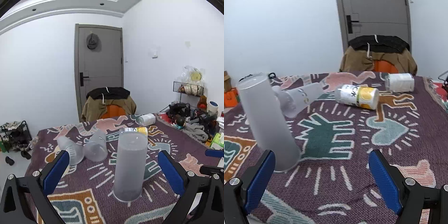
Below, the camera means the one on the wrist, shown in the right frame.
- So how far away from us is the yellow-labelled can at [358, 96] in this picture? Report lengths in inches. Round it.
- Somewhere near 16 in.
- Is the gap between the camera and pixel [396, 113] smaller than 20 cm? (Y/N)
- N
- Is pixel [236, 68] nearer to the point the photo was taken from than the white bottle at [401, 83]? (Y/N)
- N
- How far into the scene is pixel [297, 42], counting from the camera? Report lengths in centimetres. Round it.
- Looks like 172 cm.
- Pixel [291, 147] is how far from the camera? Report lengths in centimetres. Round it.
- Estimated at 26 cm.
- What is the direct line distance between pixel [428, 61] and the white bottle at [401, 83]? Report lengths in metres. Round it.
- They're about 1.06 m apart.
